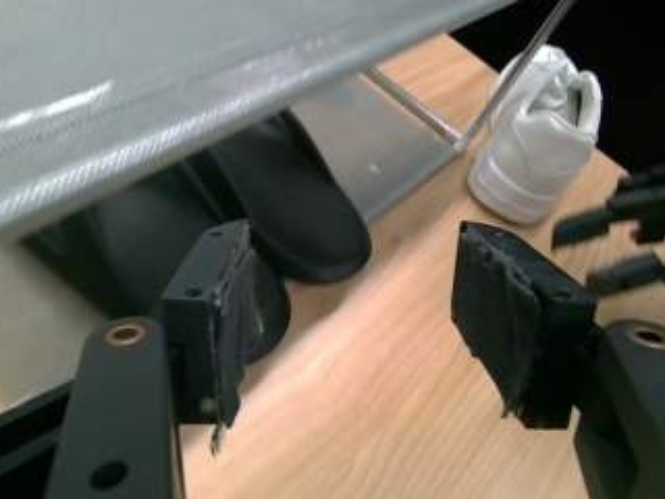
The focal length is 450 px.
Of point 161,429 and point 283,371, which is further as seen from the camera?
point 283,371

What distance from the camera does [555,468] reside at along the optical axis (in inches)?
12.48

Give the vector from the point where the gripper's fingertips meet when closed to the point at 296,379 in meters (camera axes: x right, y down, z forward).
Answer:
(-0.028, 0.078, 0.182)

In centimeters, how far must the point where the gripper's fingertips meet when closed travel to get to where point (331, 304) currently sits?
22.4

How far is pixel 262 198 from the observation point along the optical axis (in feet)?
1.06

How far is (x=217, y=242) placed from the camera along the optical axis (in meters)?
0.10

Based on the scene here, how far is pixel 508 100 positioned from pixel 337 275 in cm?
25.7

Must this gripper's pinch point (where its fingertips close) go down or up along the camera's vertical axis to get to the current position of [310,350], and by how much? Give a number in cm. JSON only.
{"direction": "down", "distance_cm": 6.2}

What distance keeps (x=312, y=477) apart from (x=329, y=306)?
4.55 inches

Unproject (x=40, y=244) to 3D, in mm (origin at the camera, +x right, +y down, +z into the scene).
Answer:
(-180, -3, 267)

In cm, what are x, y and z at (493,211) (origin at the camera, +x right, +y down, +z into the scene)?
(15.1, -3.6, 43.3)

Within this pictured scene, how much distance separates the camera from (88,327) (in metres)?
0.27

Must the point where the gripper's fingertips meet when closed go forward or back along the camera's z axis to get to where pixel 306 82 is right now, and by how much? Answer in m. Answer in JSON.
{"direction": "forward", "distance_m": 0.036}

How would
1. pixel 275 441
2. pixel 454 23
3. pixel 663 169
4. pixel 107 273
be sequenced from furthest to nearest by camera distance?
pixel 663 169 → pixel 275 441 → pixel 107 273 → pixel 454 23

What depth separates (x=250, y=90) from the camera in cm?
14.4

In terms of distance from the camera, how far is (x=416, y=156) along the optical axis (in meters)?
0.45

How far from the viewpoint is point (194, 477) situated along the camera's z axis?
0.25 m

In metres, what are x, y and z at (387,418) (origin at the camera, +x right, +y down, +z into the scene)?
(0.036, 0.112, 0.300)

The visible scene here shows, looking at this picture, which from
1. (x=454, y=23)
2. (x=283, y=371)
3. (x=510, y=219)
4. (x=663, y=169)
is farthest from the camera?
(x=510, y=219)

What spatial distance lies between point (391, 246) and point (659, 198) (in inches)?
7.33

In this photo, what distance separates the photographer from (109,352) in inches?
2.58

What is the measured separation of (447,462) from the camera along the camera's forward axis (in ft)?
0.97

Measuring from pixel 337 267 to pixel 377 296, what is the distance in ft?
0.19

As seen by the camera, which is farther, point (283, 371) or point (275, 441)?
point (283, 371)

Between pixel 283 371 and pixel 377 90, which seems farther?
pixel 377 90

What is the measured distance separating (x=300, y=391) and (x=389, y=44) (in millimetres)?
213

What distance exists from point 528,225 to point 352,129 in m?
0.20
